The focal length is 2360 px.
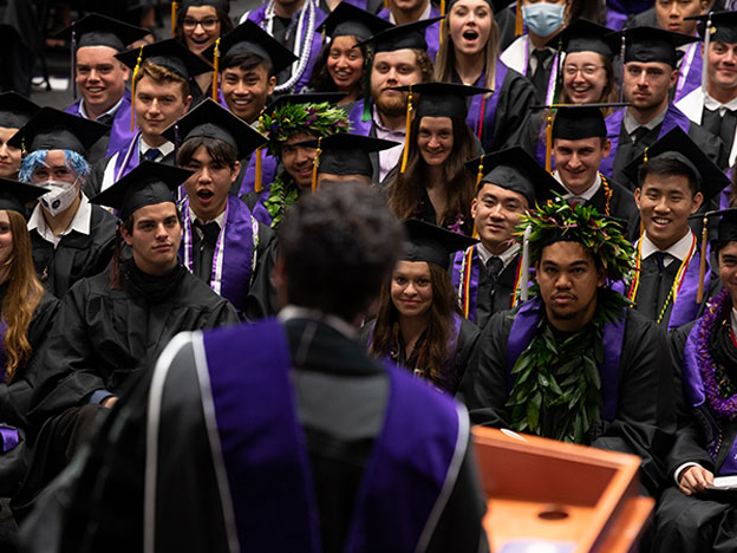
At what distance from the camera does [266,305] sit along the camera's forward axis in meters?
11.3

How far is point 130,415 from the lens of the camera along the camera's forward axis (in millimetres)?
3895

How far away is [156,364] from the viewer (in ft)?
12.8

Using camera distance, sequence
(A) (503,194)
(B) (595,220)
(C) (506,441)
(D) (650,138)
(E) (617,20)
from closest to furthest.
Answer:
(C) (506,441), (B) (595,220), (A) (503,194), (D) (650,138), (E) (617,20)

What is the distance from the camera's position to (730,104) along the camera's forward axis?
13.9 meters

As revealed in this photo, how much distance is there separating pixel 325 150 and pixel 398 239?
337 inches

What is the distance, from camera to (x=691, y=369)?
9.42 metres

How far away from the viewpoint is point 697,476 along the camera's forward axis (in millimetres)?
8888

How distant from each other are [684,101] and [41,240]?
4373 millimetres

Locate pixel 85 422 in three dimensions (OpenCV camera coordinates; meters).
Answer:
(-1.16, 0.60, 9.65)

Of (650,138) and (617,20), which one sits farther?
(617,20)

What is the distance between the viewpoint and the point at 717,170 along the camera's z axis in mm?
11179

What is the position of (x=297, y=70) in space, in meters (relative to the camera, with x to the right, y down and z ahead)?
(-0.48, -1.39, 15.95)

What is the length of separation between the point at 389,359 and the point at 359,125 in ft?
13.5

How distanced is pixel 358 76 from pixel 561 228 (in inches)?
223

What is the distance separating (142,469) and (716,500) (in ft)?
17.3

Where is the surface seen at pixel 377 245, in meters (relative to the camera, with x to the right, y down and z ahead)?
(0.01, -0.05, 3.80)

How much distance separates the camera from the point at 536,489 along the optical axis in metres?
5.40

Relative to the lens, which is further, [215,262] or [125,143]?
[125,143]

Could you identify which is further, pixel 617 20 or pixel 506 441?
pixel 617 20

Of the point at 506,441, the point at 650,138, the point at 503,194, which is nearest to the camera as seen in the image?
the point at 506,441

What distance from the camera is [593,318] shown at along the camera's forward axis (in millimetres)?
9254

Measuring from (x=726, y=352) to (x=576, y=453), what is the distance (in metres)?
4.05
